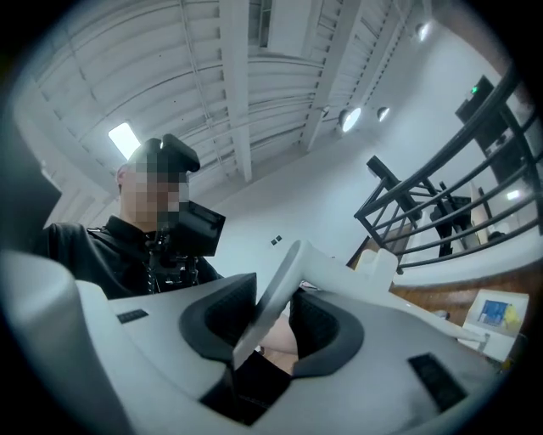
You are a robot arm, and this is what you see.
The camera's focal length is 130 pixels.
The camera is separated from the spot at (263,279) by 2.10 m.
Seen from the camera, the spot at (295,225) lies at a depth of 2.46 m.
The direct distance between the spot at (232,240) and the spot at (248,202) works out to 0.80 m.
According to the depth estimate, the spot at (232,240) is 2.26 m from the camera.
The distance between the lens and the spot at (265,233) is 2.37 m.
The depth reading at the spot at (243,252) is 2.21 m.
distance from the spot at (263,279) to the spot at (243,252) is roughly 0.59 m
